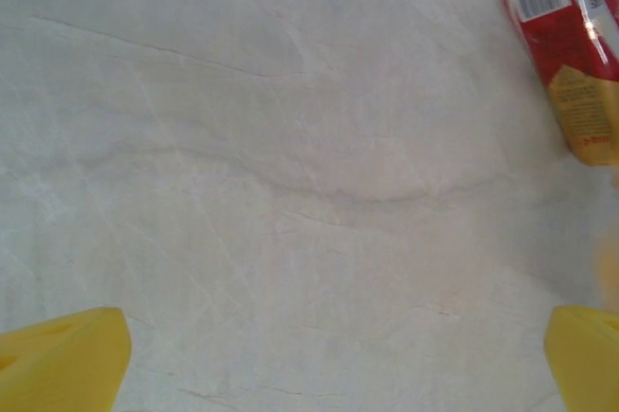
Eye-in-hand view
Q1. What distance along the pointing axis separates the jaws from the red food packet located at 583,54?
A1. Around 19.7 cm forward.

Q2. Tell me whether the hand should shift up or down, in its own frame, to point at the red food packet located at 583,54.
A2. Move up.

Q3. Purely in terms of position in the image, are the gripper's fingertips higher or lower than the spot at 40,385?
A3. The gripper's fingertips are higher in the image.

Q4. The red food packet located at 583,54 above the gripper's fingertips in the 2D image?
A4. Yes.

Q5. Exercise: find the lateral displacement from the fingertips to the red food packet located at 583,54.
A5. My estimate is 15.7 cm right.

